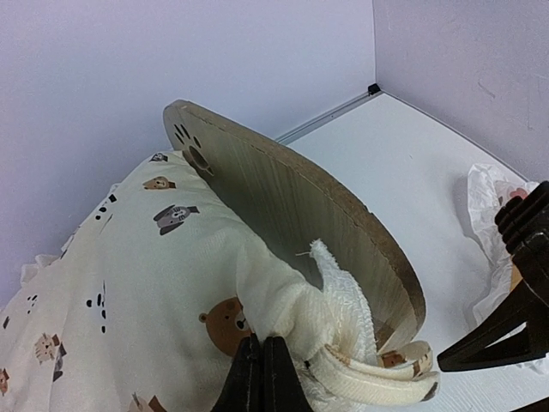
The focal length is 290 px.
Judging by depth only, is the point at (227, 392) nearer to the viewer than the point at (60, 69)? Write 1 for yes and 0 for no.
1
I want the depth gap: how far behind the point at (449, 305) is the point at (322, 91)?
313 mm
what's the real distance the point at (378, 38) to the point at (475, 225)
498 mm
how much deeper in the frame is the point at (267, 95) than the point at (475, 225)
212 mm
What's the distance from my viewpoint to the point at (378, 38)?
601 mm
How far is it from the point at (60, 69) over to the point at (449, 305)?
654 mm
